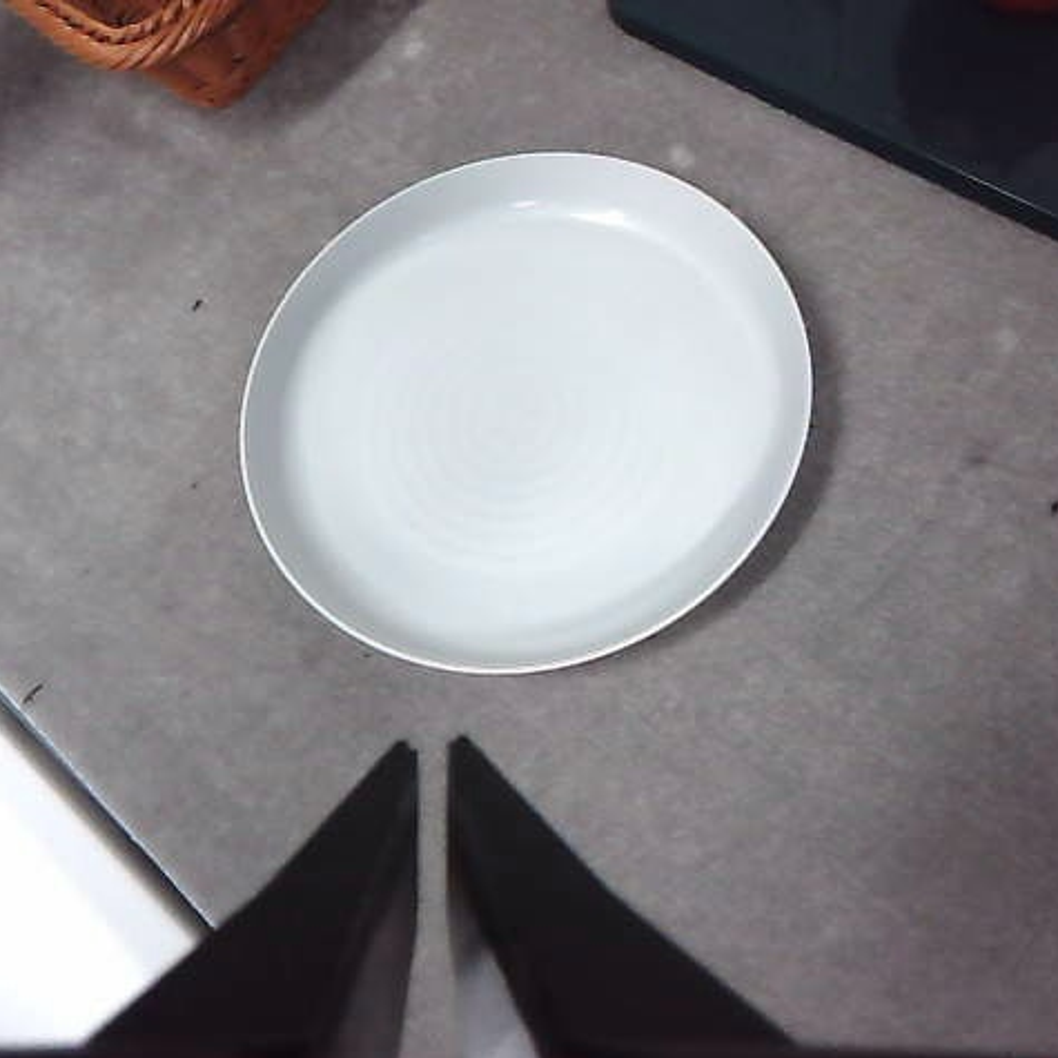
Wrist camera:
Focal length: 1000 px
| the plate at (x=526, y=406) width | 18.4 centimeters. |
| measured depth of the wicker basket at (x=203, y=45) | 38.5 centimeters. |
| the plate at (x=526, y=406) depth (from camera) | 33.8 centimeters. |
